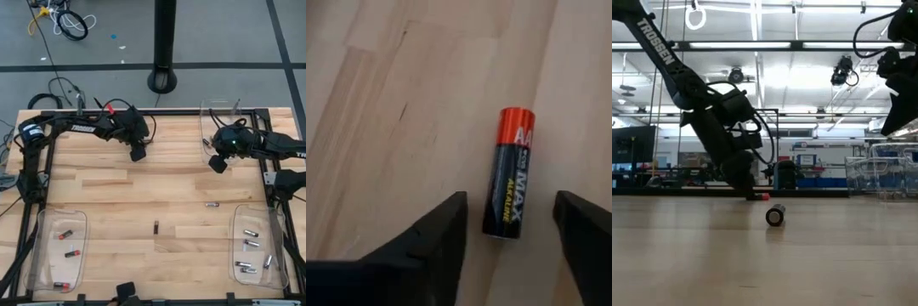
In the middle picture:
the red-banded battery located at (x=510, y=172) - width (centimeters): 1.3
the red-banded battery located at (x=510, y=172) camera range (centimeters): 9.6
